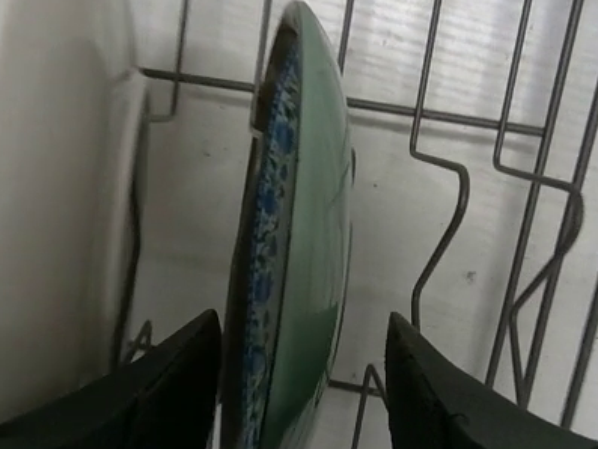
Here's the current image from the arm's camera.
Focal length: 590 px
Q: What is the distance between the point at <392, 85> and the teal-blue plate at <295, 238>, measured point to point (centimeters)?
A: 13.4 centimeters
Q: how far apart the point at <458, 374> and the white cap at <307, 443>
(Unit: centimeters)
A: no white cap visible
